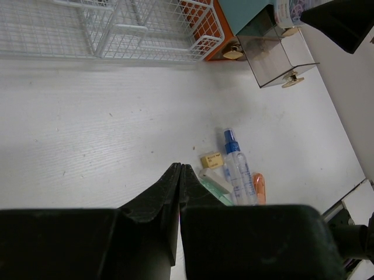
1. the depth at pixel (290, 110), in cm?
Approximately 54.4 cm
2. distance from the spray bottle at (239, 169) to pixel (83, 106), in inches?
Approximately 9.4 in
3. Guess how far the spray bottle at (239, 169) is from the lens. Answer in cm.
Approximately 35.9 cm
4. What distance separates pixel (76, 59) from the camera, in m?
Approximately 0.295 m
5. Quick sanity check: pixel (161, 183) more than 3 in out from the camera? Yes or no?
Yes
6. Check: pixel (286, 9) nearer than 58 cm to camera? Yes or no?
Yes
